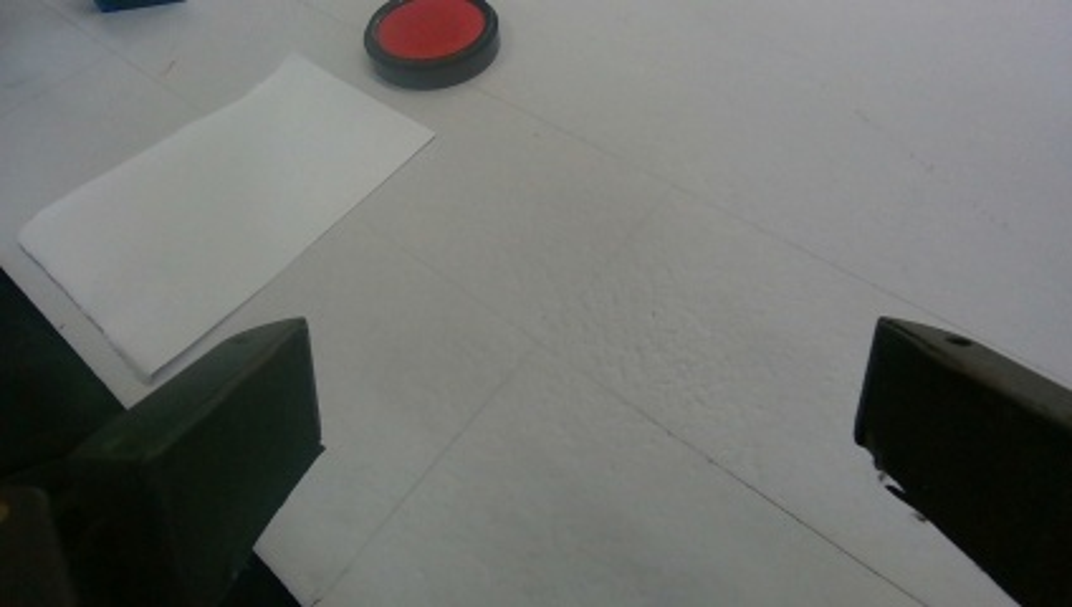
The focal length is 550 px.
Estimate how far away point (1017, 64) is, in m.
0.26
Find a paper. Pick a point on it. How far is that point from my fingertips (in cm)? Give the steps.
Where the fingertips would meet: at (578, 334), depth ≈ 11.2 cm
Paper: at (228, 211), depth ≈ 23.8 cm
Forward = object depth - fingertip depth = 23.8 - 11.2 = 12.6 cm
Right of the fingertips ≈ -14.2 cm
Down from the fingertips ≈ -4.6 cm
Total distance = sqrt(forward^2 + right^2 + down^2) = sqrt(12.6^2 + (-14.2)^2 + (-4.6)^2) = 19.5 cm
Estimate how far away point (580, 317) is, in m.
0.20
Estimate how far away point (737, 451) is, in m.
0.17
